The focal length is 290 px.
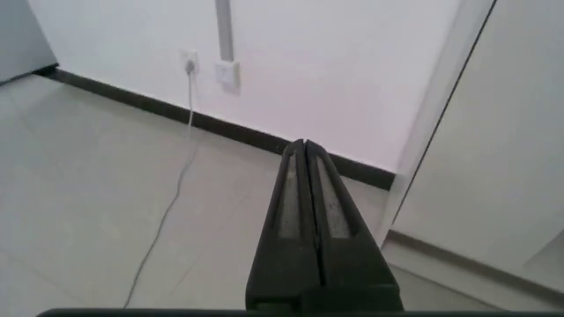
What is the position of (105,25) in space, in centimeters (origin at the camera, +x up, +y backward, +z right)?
(39.3, -82.5, -50.6)

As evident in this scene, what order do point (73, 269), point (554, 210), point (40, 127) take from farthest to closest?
point (40, 127)
point (73, 269)
point (554, 210)

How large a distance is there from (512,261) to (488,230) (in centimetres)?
7.9

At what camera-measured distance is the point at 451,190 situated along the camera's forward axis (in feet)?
1.375

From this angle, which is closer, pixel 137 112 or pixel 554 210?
pixel 554 210

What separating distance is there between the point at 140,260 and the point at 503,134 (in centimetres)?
68.3

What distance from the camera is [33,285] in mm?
589

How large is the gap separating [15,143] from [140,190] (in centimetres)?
49.6

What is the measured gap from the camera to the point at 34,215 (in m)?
0.705

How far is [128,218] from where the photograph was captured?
691 millimetres

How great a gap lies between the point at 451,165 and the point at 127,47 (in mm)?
883

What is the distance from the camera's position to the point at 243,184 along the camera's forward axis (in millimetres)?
749

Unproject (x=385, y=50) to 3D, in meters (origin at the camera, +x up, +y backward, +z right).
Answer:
(0.213, -0.549, 0.203)

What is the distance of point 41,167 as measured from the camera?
31.88 inches

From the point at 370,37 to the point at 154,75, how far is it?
627 mm

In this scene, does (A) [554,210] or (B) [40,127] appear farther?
(B) [40,127]

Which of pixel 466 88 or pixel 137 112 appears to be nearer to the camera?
pixel 466 88

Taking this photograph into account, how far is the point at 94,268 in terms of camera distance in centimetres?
61.1

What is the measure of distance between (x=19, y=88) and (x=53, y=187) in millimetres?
604

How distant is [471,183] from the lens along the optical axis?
0.399m

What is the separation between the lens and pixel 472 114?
34.2 cm

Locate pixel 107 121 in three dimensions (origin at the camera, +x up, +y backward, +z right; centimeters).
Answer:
(13.2, -93.6, -56.4)

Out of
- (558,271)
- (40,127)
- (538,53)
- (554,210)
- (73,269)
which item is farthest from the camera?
(40,127)
